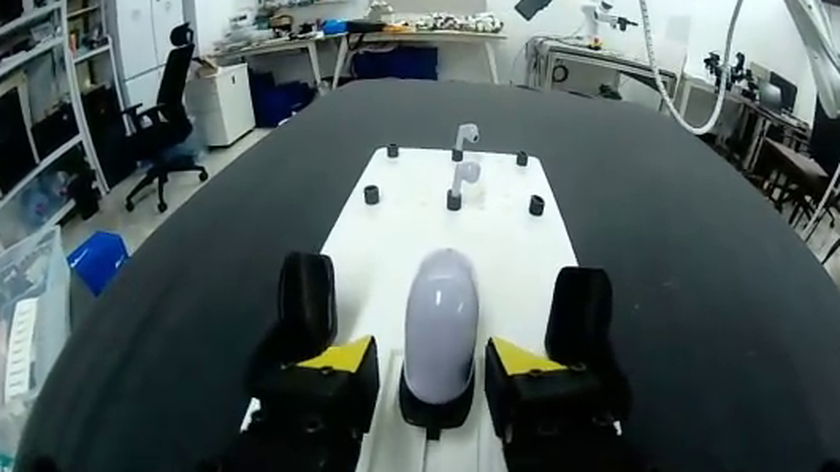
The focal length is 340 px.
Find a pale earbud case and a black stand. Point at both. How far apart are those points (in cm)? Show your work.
Pale earbud case: pixel (442, 314), depth ≈ 9.3 cm
Black stand: pixel (436, 414), depth ≈ 9.7 cm
Gap across the image ≈ 3.8 cm
Depth gap = 9.7 - 9.3 = 0.4 cm
Distance = sqrt(gap across the image^2 + depth gap^2) = sqrt(3.8^2 + 0.4^2) = 3.8 cm
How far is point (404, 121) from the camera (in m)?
0.421
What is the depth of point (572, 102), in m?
0.558
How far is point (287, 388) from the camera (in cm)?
6.7
